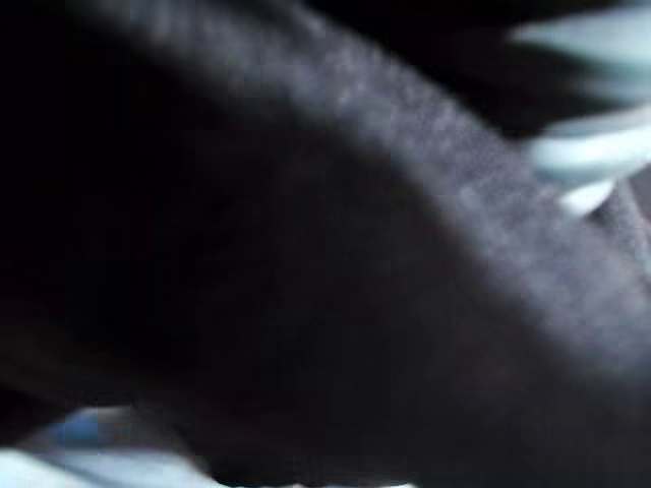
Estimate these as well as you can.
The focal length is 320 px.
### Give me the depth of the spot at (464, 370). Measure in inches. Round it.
2 in, roughly.

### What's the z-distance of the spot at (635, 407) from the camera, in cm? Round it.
About 4 cm from the camera.

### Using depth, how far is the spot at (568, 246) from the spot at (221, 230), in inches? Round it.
roughly 2 in

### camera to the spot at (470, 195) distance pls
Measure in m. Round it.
I'd say 0.05 m.

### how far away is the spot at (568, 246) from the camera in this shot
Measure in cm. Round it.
Around 5 cm.

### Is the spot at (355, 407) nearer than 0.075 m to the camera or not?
yes

